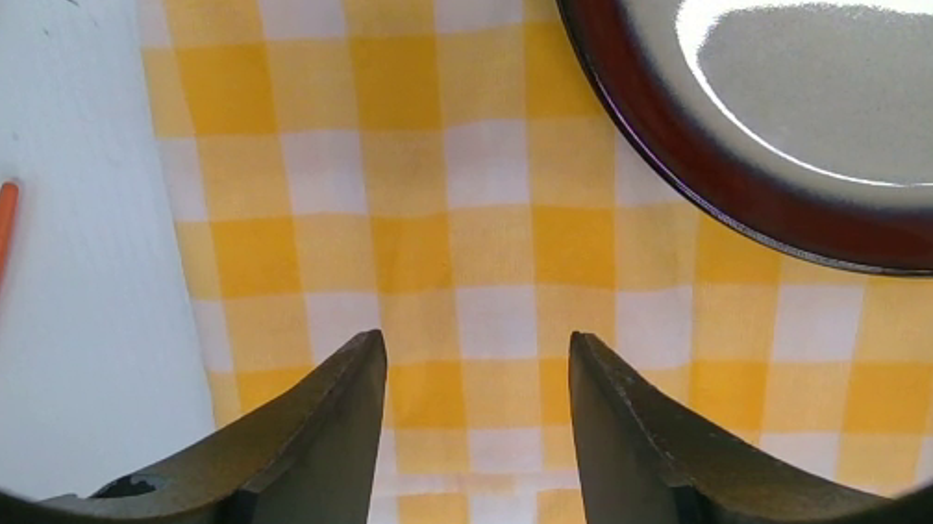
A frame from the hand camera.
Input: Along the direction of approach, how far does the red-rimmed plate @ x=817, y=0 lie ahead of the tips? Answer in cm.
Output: 8.3 cm
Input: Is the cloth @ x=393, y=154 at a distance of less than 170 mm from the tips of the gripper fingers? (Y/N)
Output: Y
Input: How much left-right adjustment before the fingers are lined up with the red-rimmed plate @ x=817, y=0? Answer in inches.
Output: right by 3.3 in
